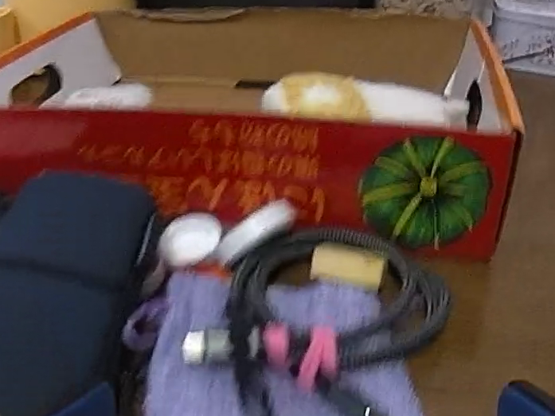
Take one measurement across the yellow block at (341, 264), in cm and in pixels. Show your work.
True size: about 3.3 cm
Edge pixels: (311, 258), (384, 274)
Size in pixels = sqrt((384 - 311)^2 + (274 - 258)^2) = 75 px
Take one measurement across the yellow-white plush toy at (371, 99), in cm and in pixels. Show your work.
True size: about 11.9 cm
Edge pixels: (265, 91), (468, 107)
Size in pixels = sqrt((468 - 265)^2 + (107 - 91)^2) = 204 px
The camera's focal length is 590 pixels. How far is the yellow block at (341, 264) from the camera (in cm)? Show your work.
Distance from the camera = focal length * true size / size in pixels = 590 * 3.3 / 75 = 26.0 cm
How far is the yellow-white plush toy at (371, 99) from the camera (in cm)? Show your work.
Distance from the camera = focal length * true size / size in pixels = 590 * 11.9 / 204 = 34.4 cm
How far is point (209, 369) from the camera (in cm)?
20.6
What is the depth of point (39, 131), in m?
0.28
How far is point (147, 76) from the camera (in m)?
0.50
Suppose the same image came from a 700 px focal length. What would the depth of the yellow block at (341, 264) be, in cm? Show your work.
Distance from the camera = focal length * true size / size in pixels = 700 * 3.3 / 75 = 30.8 cm
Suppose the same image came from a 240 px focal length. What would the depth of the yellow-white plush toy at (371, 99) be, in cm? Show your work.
Distance from the camera = focal length * true size / size in pixels = 240 * 11.9 / 204 = 14.0 cm
